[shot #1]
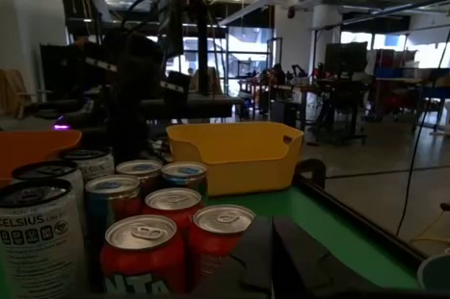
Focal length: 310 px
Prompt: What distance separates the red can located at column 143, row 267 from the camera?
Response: ~22.3 centimetres.

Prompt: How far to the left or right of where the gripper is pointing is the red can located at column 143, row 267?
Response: 7.3 centimetres to the left.

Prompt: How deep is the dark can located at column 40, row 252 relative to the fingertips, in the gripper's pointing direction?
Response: ~9.4 centimetres.

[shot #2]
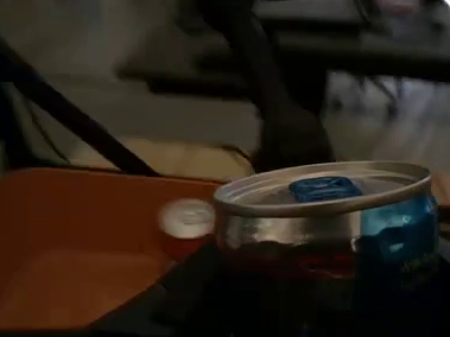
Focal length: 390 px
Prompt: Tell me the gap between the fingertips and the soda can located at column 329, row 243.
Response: ~3.7 centimetres.

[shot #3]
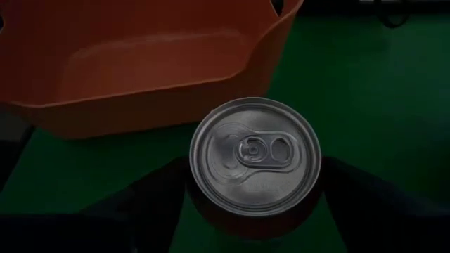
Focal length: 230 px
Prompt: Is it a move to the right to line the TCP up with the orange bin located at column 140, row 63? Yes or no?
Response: No.

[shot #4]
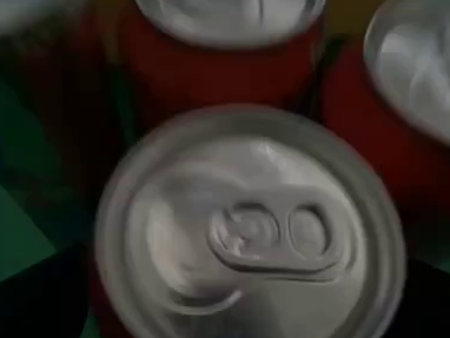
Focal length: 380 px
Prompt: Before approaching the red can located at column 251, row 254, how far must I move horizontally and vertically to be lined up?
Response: 0.3 centimetres to the right / 2.0 centimetres up.

